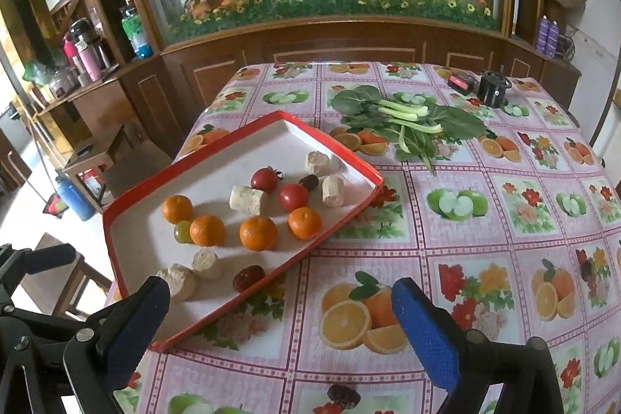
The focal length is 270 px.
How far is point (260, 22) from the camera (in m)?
0.996
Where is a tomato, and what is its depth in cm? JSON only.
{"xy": [292, 195], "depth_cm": 27.2}
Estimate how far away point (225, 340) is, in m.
0.217
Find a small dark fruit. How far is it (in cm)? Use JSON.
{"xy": [340, 394], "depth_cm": 16.1}
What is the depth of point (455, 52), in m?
0.930
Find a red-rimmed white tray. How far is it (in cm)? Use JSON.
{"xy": [141, 244], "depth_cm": 28.6}
